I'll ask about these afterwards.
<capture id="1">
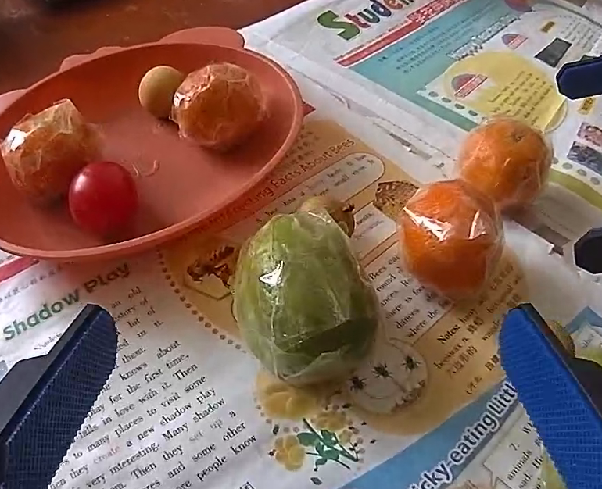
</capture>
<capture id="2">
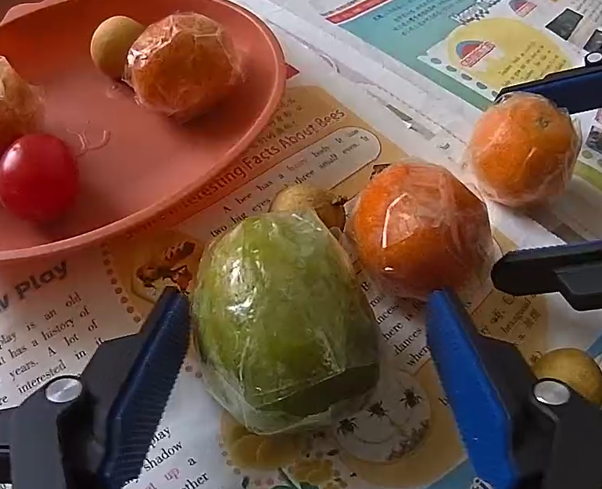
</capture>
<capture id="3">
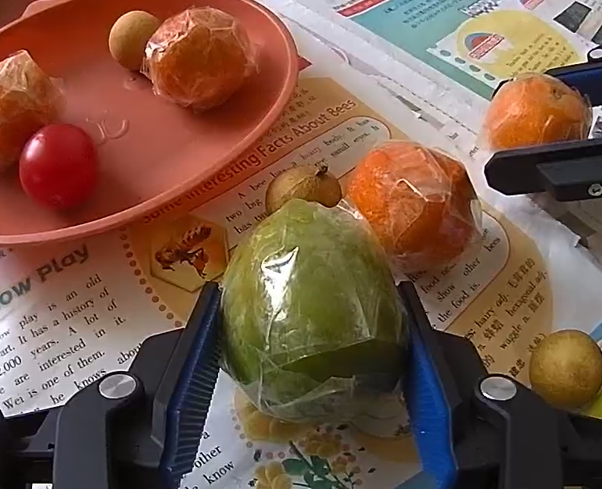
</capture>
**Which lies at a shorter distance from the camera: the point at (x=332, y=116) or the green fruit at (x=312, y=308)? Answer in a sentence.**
The green fruit at (x=312, y=308) is in front.

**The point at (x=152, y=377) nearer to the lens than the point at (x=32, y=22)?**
Yes.

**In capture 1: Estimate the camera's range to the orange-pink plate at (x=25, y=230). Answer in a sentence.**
The camera is 17.3 cm from the orange-pink plate at (x=25, y=230).

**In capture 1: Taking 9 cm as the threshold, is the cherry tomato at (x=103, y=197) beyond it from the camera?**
Yes.

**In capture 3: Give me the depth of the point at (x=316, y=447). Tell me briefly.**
Looks like 12.1 cm.

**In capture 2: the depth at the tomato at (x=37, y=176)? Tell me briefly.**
12.9 cm from the camera.

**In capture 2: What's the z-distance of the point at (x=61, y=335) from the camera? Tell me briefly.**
Maybe 12.6 cm.

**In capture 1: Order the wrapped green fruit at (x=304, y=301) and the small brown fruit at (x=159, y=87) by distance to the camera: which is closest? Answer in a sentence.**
The wrapped green fruit is closest.

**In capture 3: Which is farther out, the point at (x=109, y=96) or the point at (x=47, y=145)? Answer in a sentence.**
The point at (x=109, y=96) is the farther one.

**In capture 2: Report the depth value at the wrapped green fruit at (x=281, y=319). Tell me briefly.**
Around 9.4 cm.

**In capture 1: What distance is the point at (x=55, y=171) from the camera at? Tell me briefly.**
17.8 cm.

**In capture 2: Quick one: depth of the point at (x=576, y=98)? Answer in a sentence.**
Its depth is about 16.4 cm.

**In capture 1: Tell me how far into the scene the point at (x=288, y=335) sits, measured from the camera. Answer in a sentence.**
The camera is 12.6 cm from the point at (x=288, y=335).

